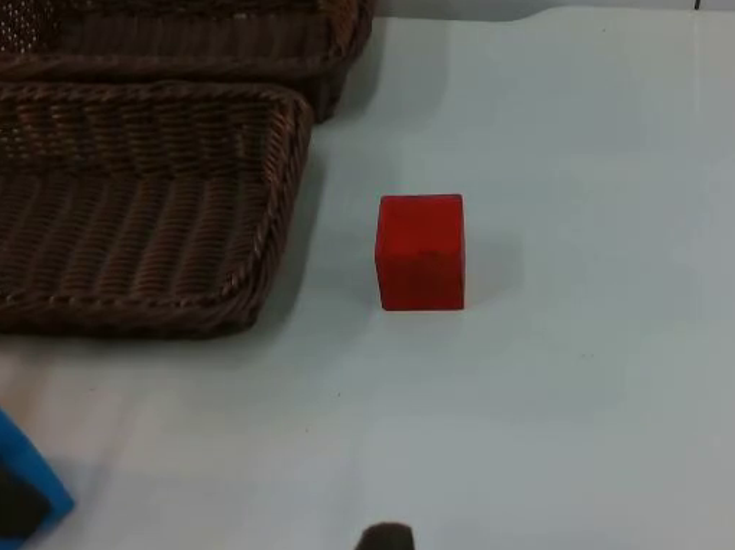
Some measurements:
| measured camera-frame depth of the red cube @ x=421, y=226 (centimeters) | 49 |
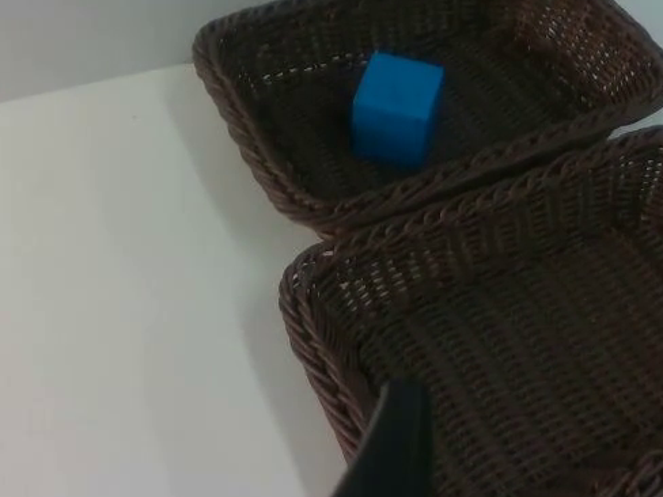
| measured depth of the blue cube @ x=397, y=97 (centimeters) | 53 |
